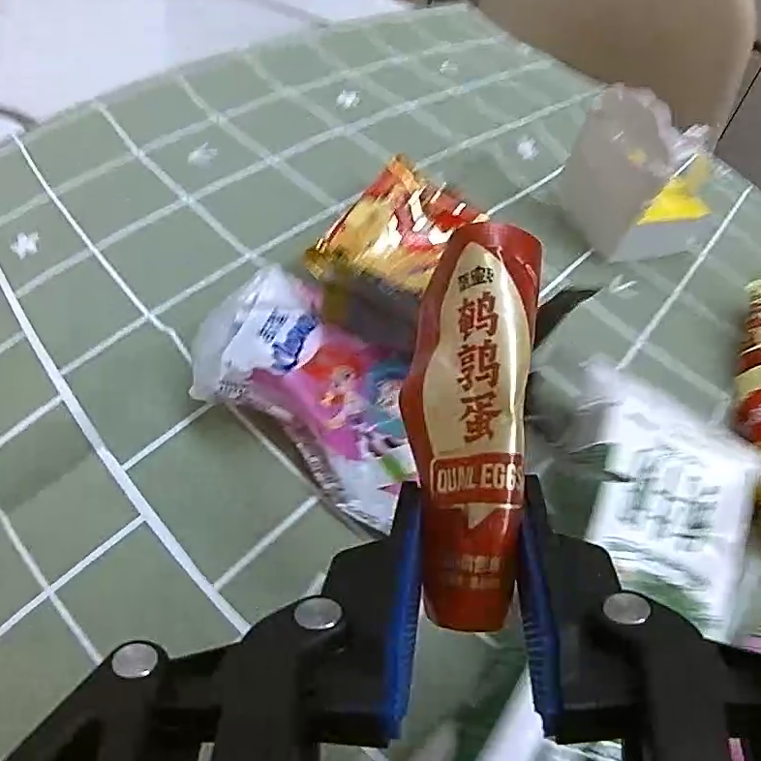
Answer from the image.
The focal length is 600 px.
The orange-red wrapper at (461, 406), length end to end? (in cm)
Answer:
8.1 centimeters
How far away does the orange-red wrapper at (461, 406) sit from the point where this was shot? (in cm)
Answer:
11.1 centimeters
